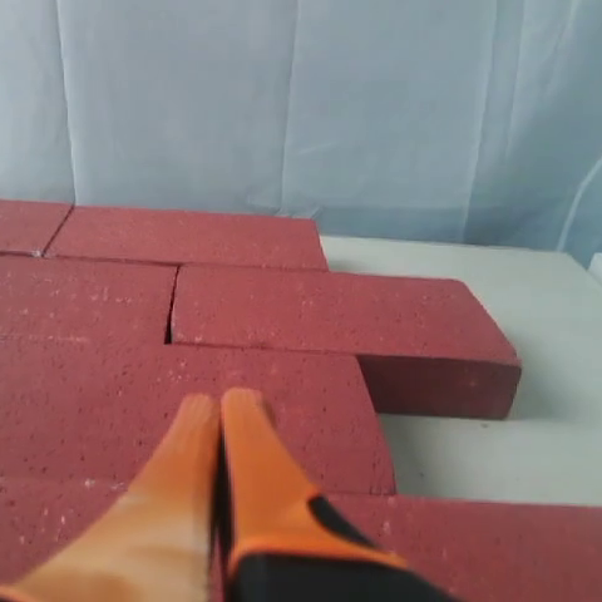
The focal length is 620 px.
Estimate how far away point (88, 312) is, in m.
0.435
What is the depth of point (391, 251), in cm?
68.0
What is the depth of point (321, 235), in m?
0.752
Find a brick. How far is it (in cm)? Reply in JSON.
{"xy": [435, 356], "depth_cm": 41.2}
